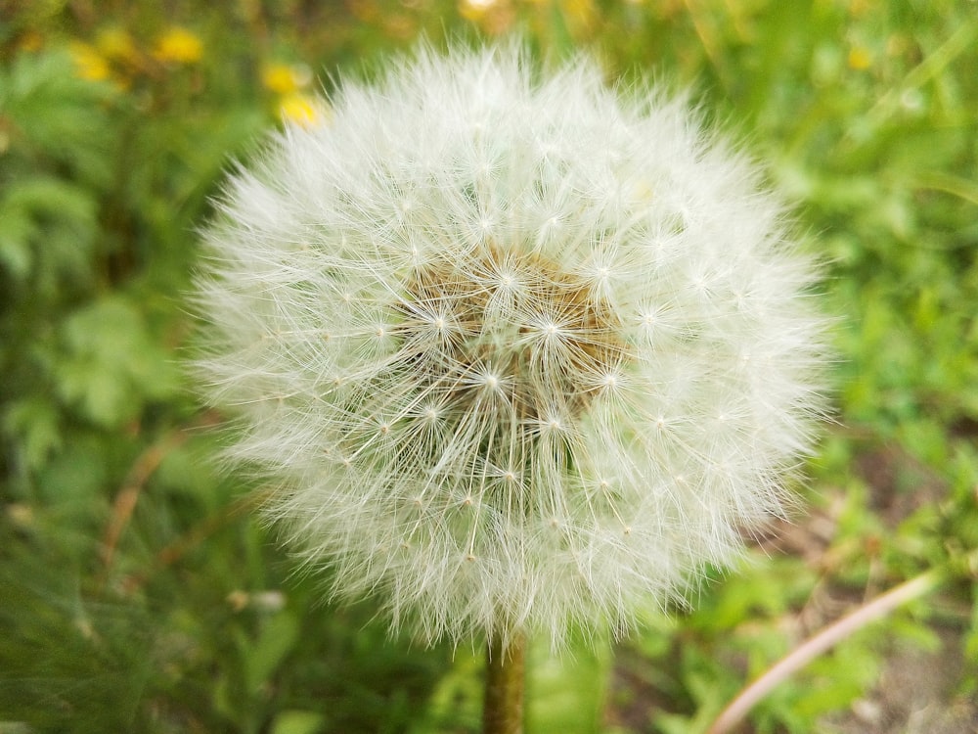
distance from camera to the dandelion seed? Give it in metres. about 0.069 metres
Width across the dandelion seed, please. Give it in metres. about 0.049 metres
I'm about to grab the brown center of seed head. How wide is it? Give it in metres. about 0.017 metres
